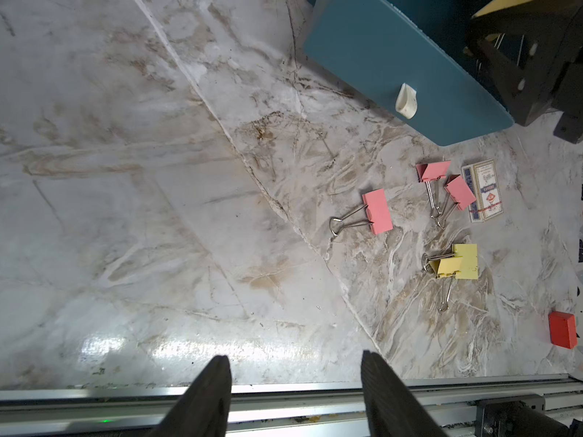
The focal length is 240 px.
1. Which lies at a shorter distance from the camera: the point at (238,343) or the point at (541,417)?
point at (238,343)
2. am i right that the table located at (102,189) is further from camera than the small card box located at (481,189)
no
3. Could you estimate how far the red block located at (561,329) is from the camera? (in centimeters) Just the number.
46.4
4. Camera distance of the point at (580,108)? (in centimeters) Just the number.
13.5
